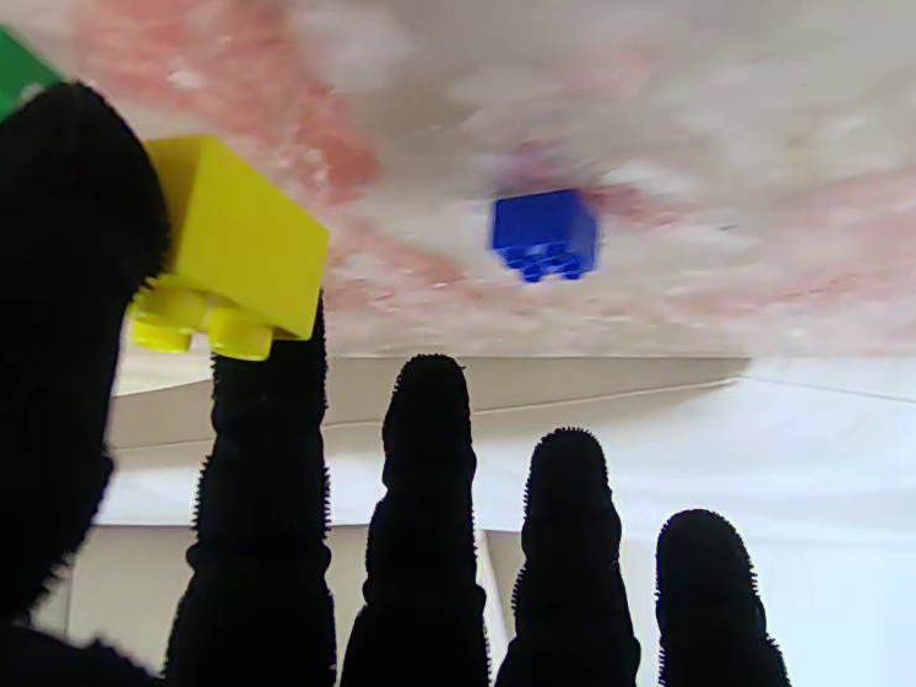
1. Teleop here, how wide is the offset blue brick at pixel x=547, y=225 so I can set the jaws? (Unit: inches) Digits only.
1.6
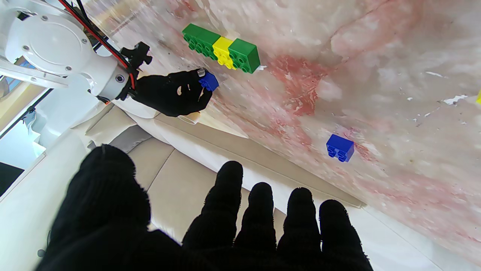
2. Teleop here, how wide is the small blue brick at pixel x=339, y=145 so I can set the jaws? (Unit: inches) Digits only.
1.5
